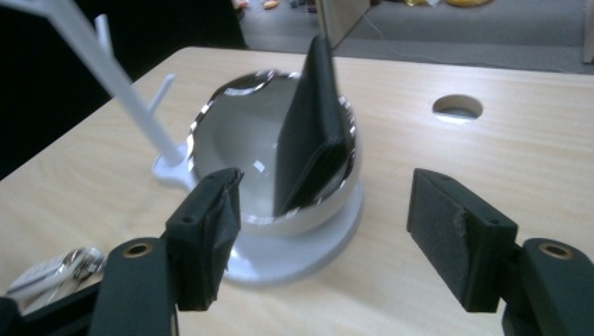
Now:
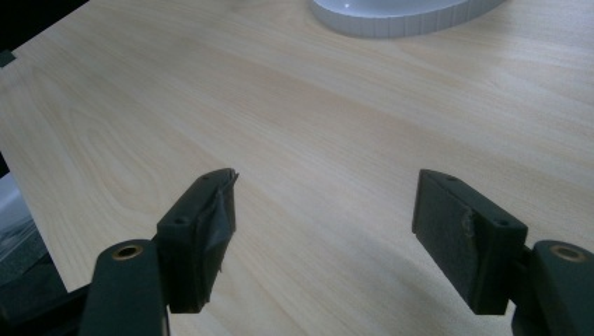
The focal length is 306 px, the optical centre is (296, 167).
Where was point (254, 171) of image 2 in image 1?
out of view
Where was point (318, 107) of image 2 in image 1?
out of view
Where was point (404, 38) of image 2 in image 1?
[270, 289]
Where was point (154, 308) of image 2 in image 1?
on the gripper
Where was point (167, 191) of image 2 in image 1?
out of view
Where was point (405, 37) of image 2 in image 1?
[271, 287]
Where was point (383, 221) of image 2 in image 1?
out of view
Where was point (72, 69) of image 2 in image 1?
out of view
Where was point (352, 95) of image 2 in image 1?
out of view
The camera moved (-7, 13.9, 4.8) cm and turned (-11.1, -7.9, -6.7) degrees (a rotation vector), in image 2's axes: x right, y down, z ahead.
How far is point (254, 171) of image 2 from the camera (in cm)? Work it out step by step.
Same point in image 1: out of view, so can't triangulate
Depth by eye ~ 18.4 cm
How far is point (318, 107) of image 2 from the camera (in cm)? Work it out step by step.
Same point in image 1: out of view, so can't triangulate
Depth by eye ~ 19.9 cm
